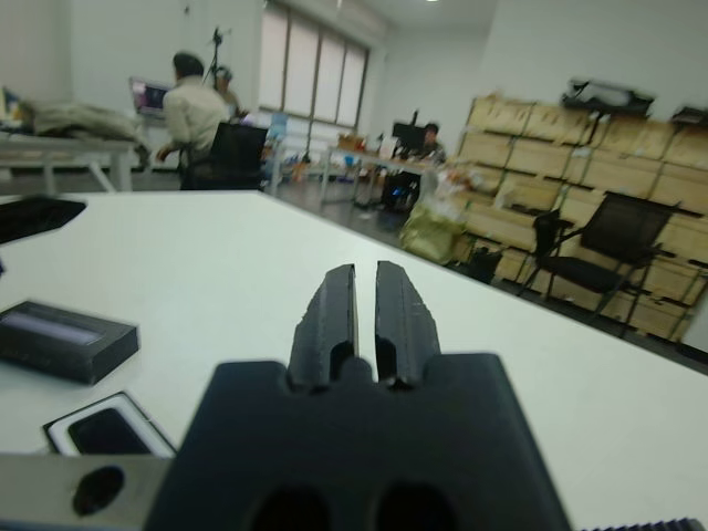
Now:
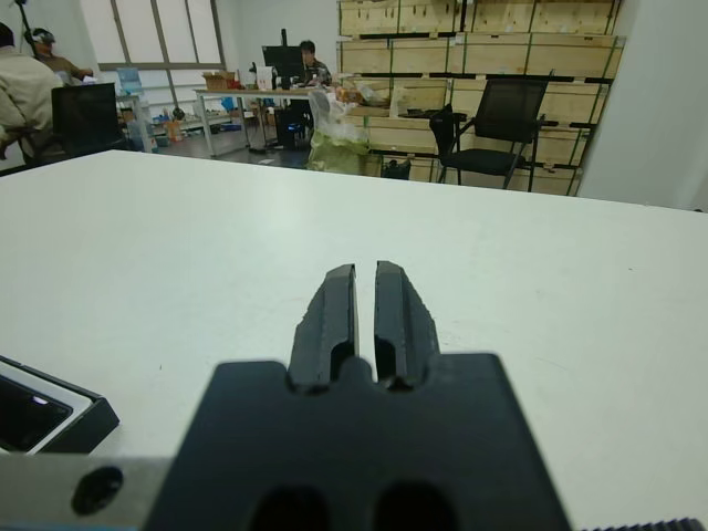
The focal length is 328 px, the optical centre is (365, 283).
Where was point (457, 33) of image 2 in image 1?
[582, 146]
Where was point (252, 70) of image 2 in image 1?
[379, 138]
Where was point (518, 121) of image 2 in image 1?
[630, 243]
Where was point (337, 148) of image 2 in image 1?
[434, 223]
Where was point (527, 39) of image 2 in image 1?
[657, 166]
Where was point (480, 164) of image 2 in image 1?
[578, 274]
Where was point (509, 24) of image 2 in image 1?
[640, 149]
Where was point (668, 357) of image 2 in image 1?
out of view
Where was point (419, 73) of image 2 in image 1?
[533, 174]
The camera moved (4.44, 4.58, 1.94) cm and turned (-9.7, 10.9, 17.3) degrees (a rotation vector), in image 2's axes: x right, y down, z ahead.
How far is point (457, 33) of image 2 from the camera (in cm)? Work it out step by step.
In image 1: (582, 146)
Lens distortion: small
Corrected for the turn = (582, 146) rotated by (9.7, -10.9, -17.3) degrees = (462, 40)
Shift in y = 40 - 33 = 7 px, too small to triangulate
Depth ≈ 234.7 cm
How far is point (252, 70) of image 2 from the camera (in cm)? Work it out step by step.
In image 1: (379, 138)
Lens distortion: small
Corrected for the turn = (379, 138) rotated by (9.7, -10.9, -17.3) degrees = (257, 74)
Shift in x = 257 - 252 = 5 px, too small to triangulate
Depth ≈ 342.2 cm
